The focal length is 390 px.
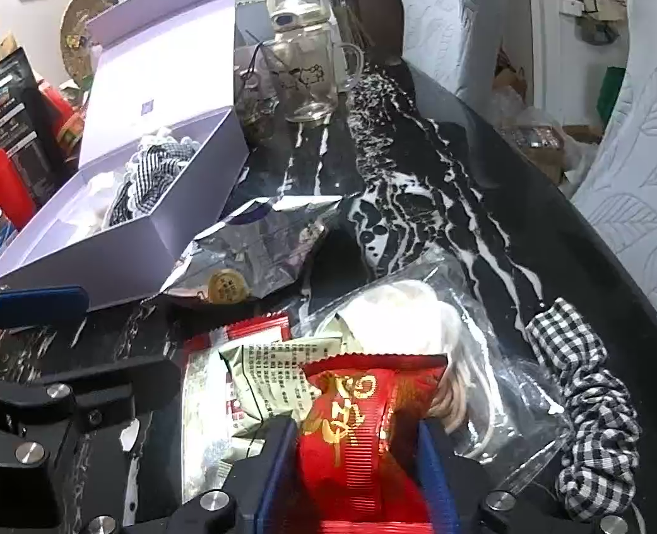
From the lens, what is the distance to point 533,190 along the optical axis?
0.822 ft

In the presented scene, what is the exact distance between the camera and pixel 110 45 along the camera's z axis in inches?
17.83

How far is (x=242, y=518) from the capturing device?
0.068 m

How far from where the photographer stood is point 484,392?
122 mm

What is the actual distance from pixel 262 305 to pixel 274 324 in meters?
0.026

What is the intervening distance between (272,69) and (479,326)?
0.408 m

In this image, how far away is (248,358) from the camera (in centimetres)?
14.1

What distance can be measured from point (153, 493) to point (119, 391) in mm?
73

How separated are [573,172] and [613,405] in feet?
5.403

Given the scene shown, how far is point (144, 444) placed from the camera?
15.9 centimetres

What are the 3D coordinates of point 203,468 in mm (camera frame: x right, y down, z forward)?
(-52, 78, 135)

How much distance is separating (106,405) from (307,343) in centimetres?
7.7

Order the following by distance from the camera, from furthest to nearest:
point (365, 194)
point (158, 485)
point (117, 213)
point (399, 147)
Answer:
point (399, 147), point (117, 213), point (365, 194), point (158, 485)

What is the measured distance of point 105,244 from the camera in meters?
0.224

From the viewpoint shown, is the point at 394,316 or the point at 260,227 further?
the point at 260,227

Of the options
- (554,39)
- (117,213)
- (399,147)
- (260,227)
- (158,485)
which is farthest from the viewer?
(554,39)

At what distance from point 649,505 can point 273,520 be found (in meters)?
0.134

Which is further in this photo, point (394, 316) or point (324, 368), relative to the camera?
point (394, 316)

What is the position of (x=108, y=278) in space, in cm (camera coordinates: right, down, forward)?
(-15.3, 0.3, 24.0)

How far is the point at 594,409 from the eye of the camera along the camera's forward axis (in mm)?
96

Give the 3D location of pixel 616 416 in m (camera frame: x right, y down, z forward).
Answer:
(0.089, 0.044, 0.089)

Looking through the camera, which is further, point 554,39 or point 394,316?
point 554,39

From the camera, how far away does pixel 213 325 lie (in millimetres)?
211
